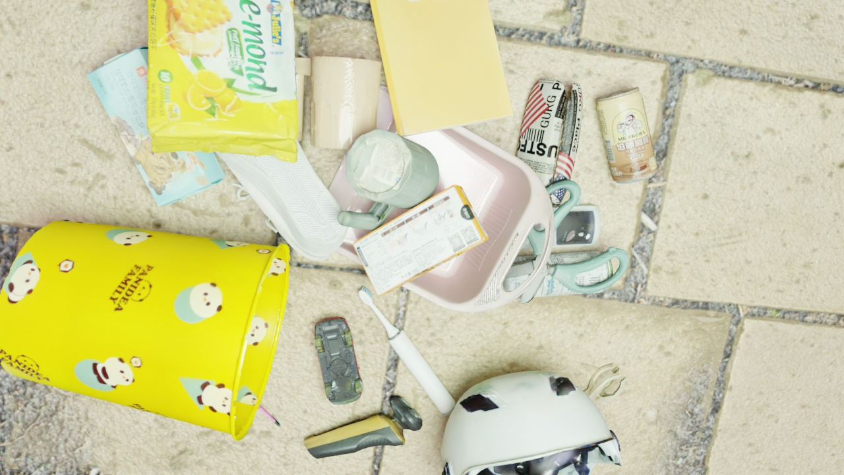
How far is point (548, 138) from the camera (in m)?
0.754
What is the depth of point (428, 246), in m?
0.720
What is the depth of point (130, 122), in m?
0.697
